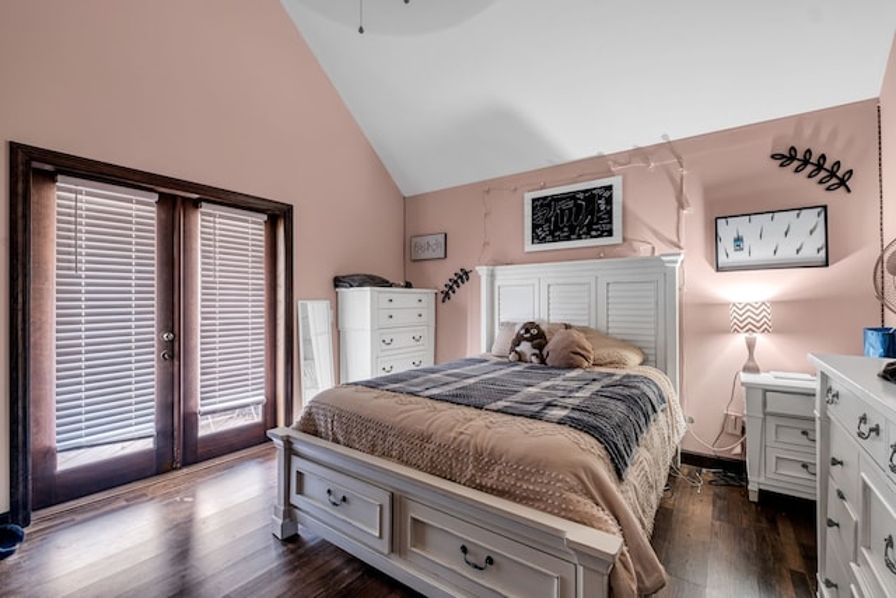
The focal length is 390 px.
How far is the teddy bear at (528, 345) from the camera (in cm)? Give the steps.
Edge pixels: (529, 321), (529, 362)
Actual span ≈ 30.1 cm
Span in pixels = 362 − 321 = 41 px
Distance = focal length × actual span ÷ span in pixels = 390 × 30.1 ÷ 41 = 286.3 cm
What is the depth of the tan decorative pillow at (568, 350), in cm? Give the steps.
Edge pixels: (543, 351), (593, 351)
Actual span ≈ 33.0 cm
Span in pixels = 593 − 543 = 50 px
Distance = focal length × actual span ÷ span in pixels = 390 × 33.0 ÷ 50 = 257.4 cm
